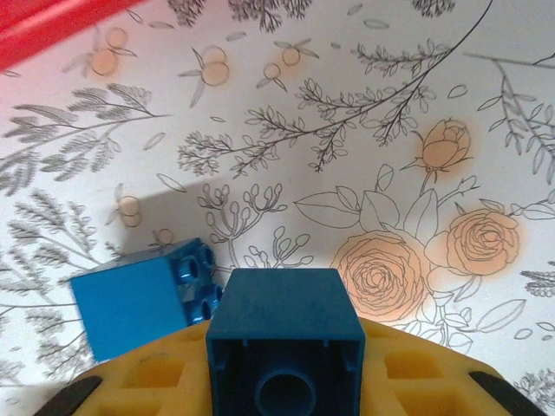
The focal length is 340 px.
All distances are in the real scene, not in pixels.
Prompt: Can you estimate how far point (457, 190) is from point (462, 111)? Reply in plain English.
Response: It's about 1.2in.

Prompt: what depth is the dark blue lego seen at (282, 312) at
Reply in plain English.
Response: About 3.0in.

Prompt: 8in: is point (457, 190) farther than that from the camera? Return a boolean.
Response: False

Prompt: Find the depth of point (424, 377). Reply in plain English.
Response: Somewhere near 2.7in.

